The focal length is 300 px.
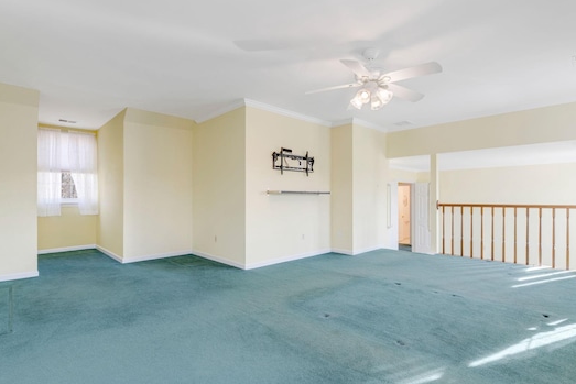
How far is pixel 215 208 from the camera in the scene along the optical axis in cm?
584

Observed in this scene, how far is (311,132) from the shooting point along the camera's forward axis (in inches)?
242

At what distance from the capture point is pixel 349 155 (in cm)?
618

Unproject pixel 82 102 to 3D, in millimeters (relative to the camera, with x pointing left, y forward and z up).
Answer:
(3454, 5370, 1489)

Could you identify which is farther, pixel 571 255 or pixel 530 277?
pixel 571 255

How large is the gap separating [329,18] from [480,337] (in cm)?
310

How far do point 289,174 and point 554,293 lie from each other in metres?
4.27

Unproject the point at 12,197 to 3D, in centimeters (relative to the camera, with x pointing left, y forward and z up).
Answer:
(402, 466, -10)

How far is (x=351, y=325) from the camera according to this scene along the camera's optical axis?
277 cm

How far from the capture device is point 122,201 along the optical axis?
230 inches

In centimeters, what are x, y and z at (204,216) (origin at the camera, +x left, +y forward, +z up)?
(167, 617, -51)

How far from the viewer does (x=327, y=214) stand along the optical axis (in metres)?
6.41

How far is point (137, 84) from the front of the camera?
449 cm

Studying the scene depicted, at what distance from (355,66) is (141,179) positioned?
4.72 meters

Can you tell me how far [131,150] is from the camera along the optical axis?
589 cm

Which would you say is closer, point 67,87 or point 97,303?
point 97,303

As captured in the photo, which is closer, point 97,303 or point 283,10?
point 283,10

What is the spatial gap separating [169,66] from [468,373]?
434cm

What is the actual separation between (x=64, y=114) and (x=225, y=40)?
464cm

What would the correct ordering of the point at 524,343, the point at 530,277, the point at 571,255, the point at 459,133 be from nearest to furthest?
the point at 524,343 < the point at 530,277 < the point at 459,133 < the point at 571,255

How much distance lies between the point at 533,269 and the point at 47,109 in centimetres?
880

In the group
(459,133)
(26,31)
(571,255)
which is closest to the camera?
(26,31)

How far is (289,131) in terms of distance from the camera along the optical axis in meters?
5.76
